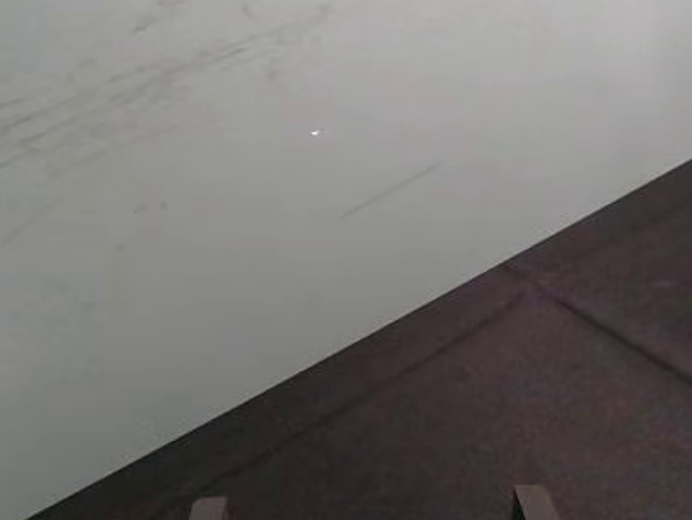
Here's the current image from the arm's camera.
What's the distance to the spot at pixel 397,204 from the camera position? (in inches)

27.5 inches.

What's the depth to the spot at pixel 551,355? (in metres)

Approximately 0.500 metres.

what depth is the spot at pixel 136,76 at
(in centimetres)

I'd estimate 63.9 centimetres.

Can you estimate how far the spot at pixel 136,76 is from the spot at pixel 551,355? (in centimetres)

Around 42.1 centimetres.

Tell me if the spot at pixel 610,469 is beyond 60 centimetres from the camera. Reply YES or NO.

NO

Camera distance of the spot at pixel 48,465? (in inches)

Roughly 27.9 inches.

